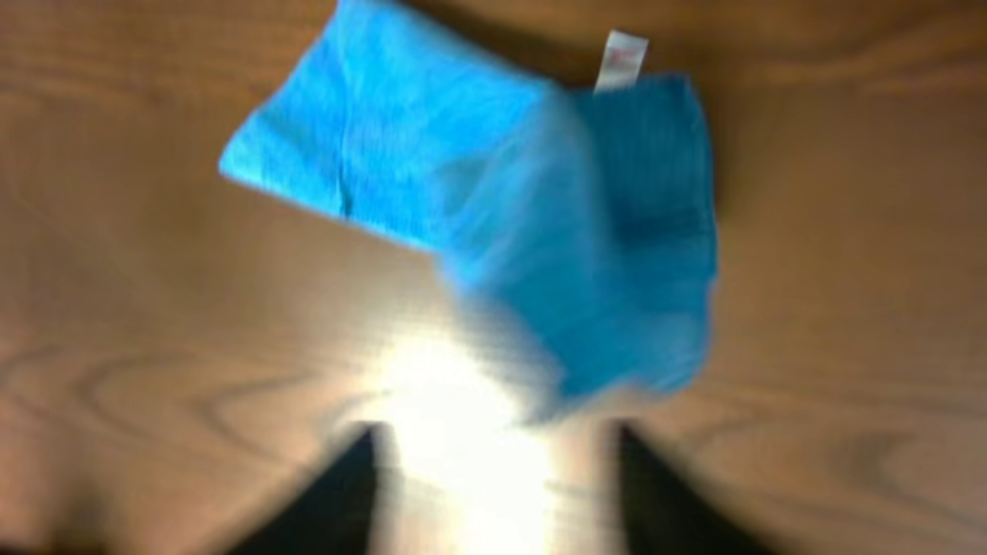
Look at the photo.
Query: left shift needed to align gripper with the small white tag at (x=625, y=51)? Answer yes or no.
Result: No
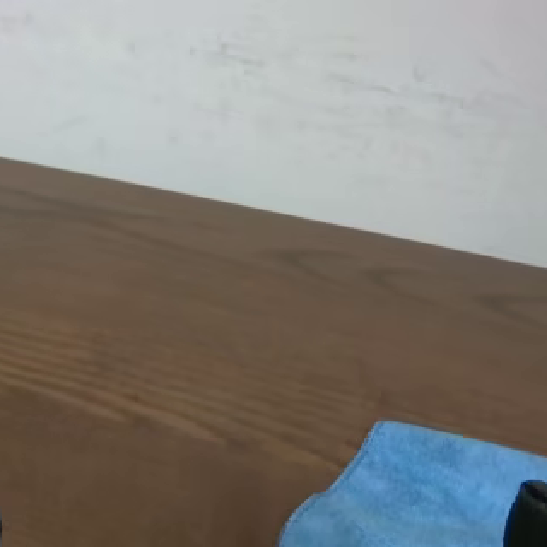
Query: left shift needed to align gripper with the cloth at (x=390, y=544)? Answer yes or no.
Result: No
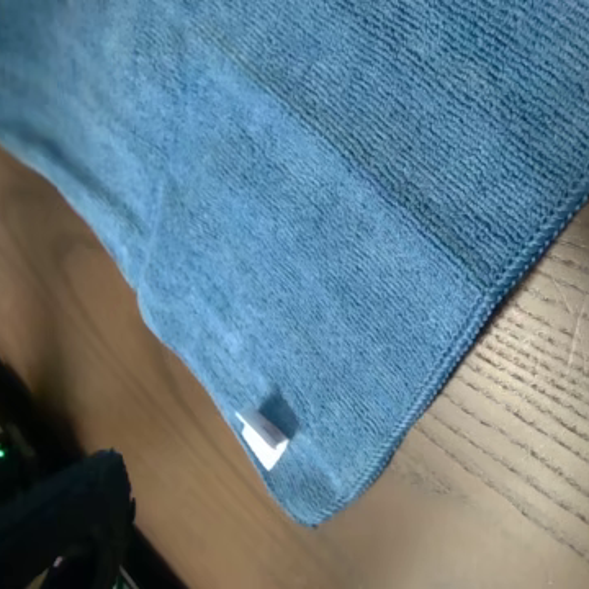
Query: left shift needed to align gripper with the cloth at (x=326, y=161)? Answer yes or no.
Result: Yes
